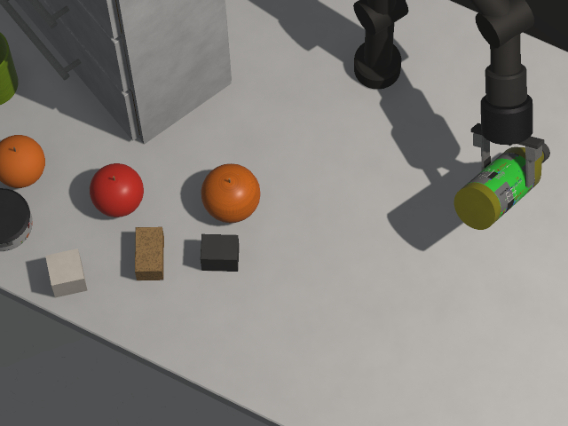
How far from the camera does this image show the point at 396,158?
2951 millimetres

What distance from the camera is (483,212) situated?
2719 mm

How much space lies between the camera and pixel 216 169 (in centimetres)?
287.4

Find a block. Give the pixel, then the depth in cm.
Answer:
(66, 272), 283.7 cm

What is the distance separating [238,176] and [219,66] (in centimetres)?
17.4

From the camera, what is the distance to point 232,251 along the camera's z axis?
2849 mm

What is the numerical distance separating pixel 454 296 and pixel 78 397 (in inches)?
37.20

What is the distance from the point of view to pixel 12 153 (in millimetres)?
2884

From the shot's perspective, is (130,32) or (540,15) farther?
(540,15)

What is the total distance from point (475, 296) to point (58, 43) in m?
0.703

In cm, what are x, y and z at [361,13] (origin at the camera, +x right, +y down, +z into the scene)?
(10.7, -27.3, 283.3)

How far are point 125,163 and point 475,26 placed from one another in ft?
1.816

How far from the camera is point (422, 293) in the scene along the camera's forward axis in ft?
9.408

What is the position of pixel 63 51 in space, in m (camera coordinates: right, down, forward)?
(-0.319, -0.233, 2.985)

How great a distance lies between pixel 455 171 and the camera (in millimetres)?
2941

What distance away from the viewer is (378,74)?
116.76 inches

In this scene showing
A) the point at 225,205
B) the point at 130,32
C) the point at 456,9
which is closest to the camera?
the point at 130,32

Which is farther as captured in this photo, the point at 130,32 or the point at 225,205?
the point at 225,205
